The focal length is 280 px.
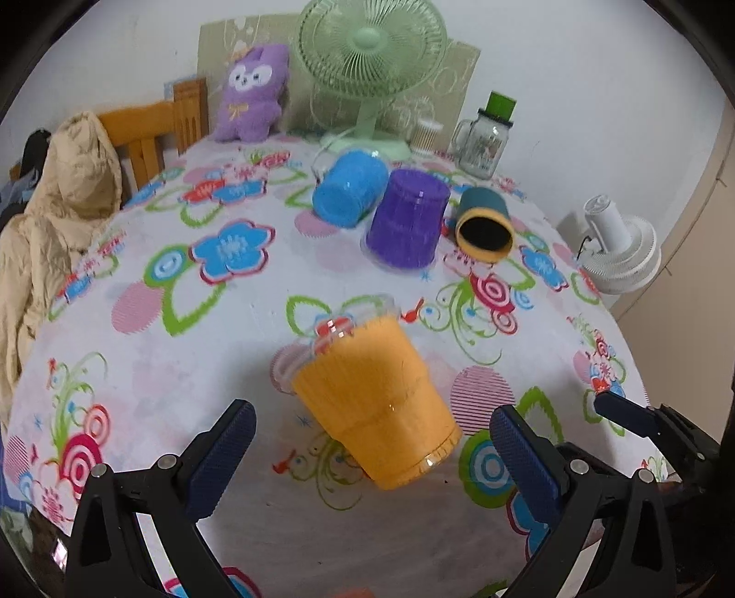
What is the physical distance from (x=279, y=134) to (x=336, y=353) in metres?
0.560

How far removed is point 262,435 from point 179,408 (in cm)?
6.0

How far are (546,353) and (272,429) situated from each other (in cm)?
24.0

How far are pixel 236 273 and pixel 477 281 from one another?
0.230 metres

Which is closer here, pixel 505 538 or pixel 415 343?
pixel 505 538

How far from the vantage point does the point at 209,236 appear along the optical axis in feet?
0.805

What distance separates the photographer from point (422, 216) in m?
0.213

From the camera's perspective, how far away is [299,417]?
16.1 centimetres

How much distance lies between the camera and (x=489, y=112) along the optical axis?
38.6 centimetres

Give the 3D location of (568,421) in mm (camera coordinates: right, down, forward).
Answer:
(169, 86, 188)

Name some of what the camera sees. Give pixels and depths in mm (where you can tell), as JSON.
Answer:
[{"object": "orange cup", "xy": [377, 400], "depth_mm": 115}, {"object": "purple cup", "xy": [409, 219], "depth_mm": 215}, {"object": "white fan", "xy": [616, 249]}, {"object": "blue cup", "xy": [349, 189], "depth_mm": 246}, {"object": "green fan", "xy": [372, 69]}, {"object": "floral tablecloth", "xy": [184, 359], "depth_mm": 166}]

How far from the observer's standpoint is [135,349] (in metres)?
0.159

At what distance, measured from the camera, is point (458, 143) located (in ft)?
1.582

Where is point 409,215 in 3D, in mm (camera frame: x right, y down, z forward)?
(31, -84, 214)

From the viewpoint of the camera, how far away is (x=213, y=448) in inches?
2.92

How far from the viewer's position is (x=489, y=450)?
6.54 inches

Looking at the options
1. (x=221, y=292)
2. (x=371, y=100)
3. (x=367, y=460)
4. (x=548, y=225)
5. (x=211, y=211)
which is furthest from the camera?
(x=548, y=225)

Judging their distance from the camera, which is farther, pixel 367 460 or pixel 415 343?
pixel 415 343
